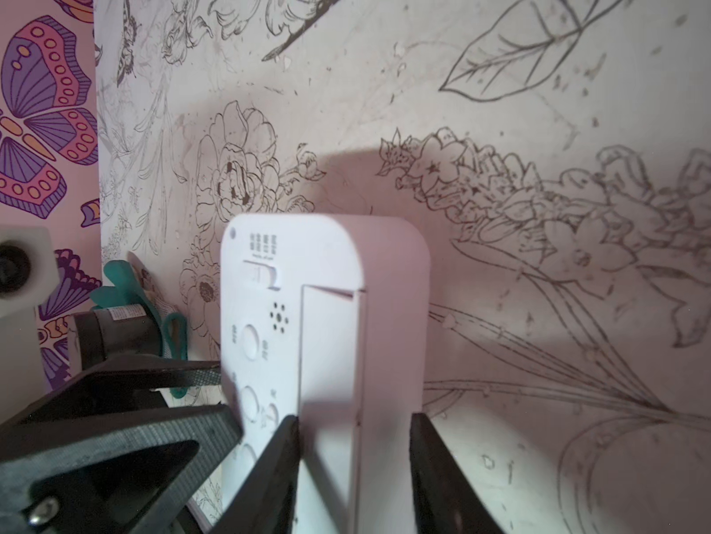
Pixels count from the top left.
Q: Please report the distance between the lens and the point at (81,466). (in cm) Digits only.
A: 10.3
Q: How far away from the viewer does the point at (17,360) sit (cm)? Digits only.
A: 13.3
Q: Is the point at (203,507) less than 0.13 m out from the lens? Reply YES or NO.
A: NO
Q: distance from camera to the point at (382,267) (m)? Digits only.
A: 0.086
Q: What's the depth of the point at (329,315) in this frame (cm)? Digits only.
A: 8.5
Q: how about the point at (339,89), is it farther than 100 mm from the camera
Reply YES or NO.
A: YES
